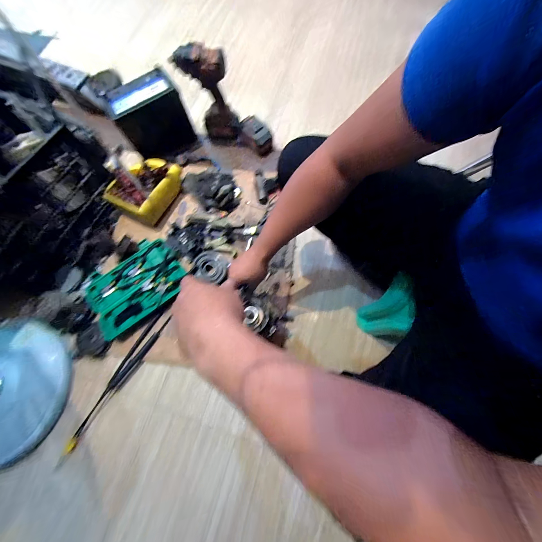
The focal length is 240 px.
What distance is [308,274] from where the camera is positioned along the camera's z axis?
76.2cm

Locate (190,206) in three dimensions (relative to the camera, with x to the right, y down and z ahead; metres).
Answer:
(-0.284, -0.229, 0.841)

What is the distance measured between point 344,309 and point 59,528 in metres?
0.955

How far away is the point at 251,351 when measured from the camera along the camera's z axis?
191 millimetres

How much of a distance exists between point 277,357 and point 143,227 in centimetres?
78.9

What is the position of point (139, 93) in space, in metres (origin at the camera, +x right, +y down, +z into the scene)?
(-0.417, -0.563, 0.755)

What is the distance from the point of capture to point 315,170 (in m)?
0.371

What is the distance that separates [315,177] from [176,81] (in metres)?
0.694

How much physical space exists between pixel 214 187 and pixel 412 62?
2.365 feet

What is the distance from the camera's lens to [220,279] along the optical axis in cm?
74.8

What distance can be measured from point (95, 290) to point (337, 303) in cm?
76.7

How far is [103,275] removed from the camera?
0.764 metres

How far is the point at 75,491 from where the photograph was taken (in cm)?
63.5

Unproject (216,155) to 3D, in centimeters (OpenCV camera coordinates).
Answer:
(-20.6, -43.5, 89.7)

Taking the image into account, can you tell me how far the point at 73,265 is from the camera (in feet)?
2.549

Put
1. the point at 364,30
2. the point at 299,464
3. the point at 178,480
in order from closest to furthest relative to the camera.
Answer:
the point at 299,464 < the point at 178,480 < the point at 364,30

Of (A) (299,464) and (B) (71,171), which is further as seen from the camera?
(B) (71,171)

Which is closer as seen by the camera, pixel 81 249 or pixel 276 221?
pixel 276 221

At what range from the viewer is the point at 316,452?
0.165 metres

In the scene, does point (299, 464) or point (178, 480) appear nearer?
point (299, 464)

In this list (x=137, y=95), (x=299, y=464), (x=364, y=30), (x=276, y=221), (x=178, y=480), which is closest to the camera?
(x=299, y=464)

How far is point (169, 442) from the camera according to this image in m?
0.680

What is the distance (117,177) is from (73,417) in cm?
72.7
